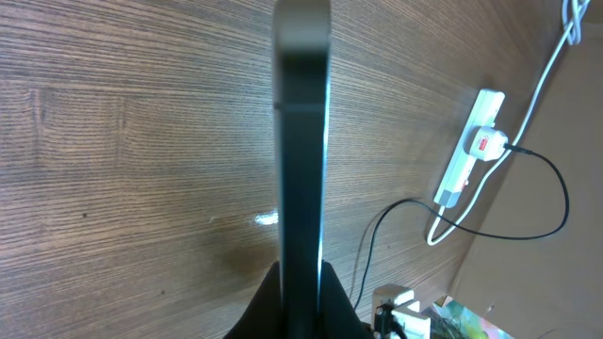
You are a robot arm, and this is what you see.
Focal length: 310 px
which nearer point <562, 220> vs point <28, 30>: point <28, 30>
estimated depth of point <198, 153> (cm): 21.3
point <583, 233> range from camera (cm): 70.3
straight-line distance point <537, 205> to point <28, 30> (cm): 96.7
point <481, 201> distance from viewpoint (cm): 76.5
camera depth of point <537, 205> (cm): 76.5
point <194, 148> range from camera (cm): 21.0
